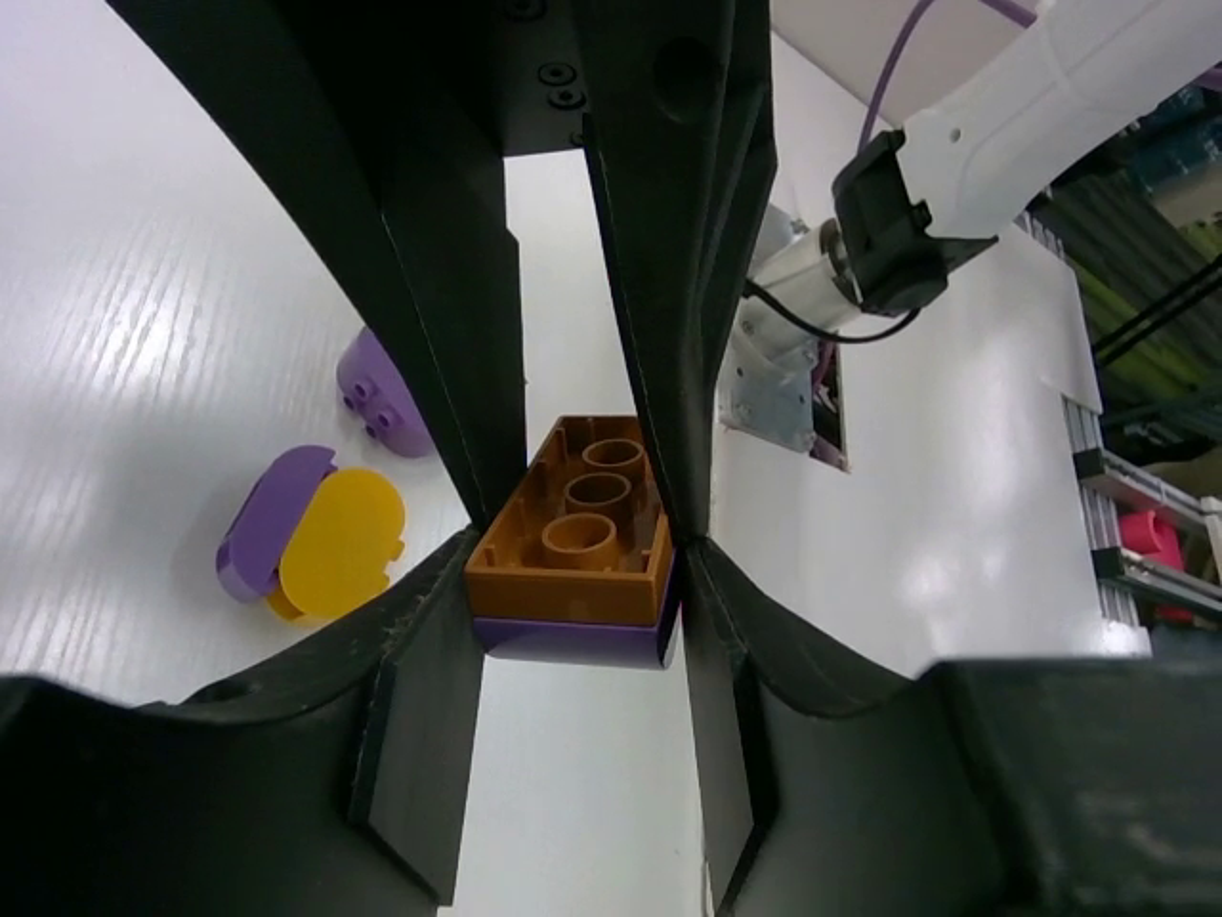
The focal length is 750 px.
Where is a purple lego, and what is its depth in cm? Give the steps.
Position in the image: (375, 392)
Edges: (348, 348), (411, 455)
Size in pixels = √((411 - 348)² + (455 - 348)²) = 124 px
True size ≈ 5.5 cm
Depth = focal length × true size / size in pixels = 750 × 5.5 / 124 = 33.3 cm
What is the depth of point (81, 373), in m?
0.284
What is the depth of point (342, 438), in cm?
33.7
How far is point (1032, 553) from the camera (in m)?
0.673
